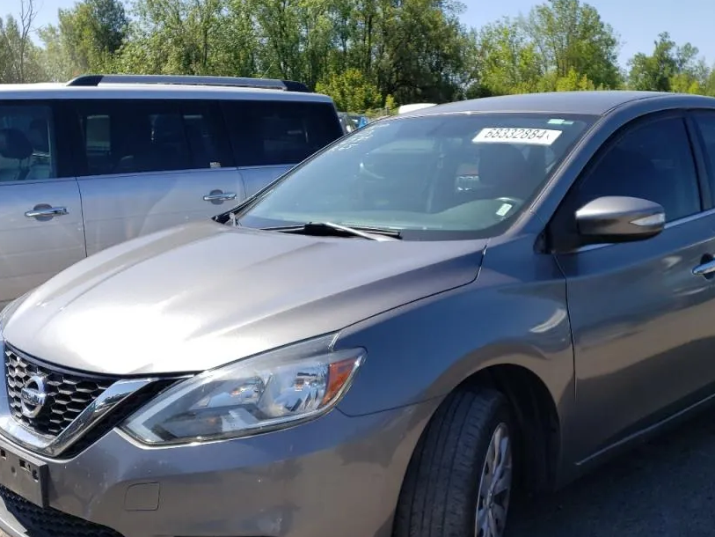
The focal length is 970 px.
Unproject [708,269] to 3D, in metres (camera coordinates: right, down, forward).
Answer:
(1.54, 0.00, 4.20)

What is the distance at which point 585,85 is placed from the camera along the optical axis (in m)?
53.8

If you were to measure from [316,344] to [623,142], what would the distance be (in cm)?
193

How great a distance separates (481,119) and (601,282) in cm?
107

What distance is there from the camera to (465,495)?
2.93 meters

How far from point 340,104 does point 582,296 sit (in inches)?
2047

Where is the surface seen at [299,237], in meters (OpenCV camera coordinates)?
(-0.22, -0.12, 3.77)

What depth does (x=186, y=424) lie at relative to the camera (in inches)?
106

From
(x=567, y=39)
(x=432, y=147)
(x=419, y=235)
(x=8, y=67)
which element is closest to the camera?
(x=419, y=235)

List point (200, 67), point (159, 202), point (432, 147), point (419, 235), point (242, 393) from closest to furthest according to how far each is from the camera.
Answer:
1. point (242, 393)
2. point (419, 235)
3. point (432, 147)
4. point (159, 202)
5. point (200, 67)

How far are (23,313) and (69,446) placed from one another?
837 mm

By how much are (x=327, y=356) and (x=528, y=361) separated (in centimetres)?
82

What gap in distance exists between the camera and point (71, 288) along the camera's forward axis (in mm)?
3572

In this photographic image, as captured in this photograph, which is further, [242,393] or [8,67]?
[8,67]

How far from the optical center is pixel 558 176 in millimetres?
3726

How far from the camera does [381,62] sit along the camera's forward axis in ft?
214

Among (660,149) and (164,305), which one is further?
(660,149)

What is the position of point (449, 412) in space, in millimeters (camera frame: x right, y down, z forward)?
(288, 448, 2999)

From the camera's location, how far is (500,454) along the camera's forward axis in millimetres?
3279

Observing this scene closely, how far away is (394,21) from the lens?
213 ft

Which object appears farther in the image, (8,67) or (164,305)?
(8,67)

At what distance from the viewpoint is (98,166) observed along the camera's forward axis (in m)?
6.82

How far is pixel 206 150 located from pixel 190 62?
176 ft
